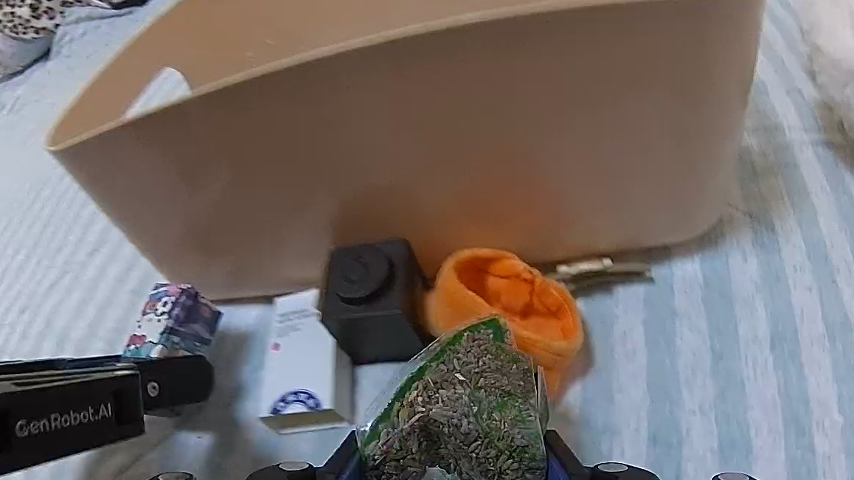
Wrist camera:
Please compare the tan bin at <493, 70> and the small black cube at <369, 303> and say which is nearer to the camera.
the tan bin
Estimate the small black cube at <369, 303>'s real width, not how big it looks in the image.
roughly 3.7 cm
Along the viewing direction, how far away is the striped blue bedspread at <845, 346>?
roughly 17.7 cm
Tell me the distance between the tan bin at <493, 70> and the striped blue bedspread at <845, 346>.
roughly 16.7 cm
